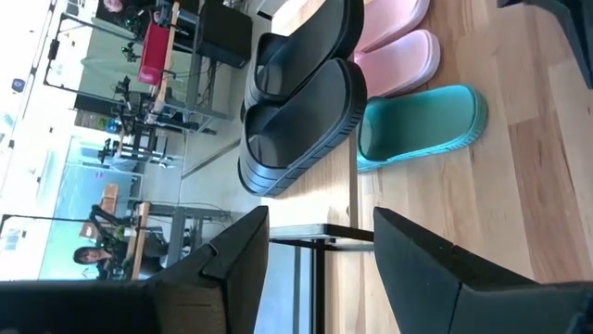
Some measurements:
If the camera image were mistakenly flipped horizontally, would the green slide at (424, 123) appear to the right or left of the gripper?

left

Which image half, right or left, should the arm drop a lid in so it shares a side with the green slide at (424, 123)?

right

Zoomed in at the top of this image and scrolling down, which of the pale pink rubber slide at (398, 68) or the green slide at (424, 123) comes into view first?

the pale pink rubber slide

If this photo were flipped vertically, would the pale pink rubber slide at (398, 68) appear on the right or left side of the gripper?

right

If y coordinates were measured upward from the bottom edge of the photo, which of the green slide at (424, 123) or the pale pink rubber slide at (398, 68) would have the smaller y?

the green slide

